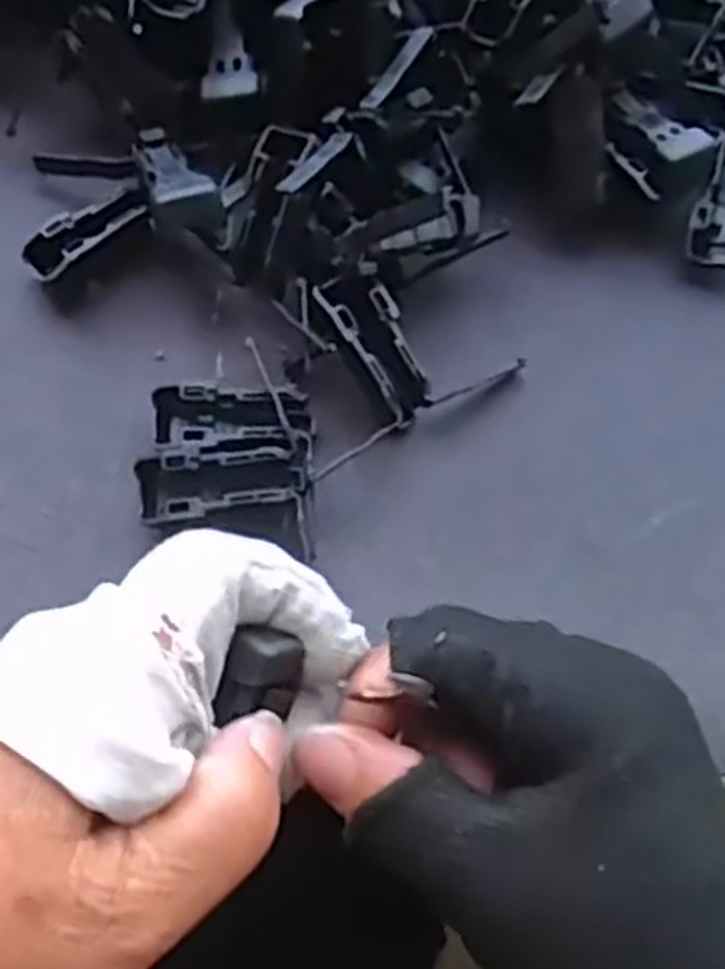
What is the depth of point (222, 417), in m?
0.30
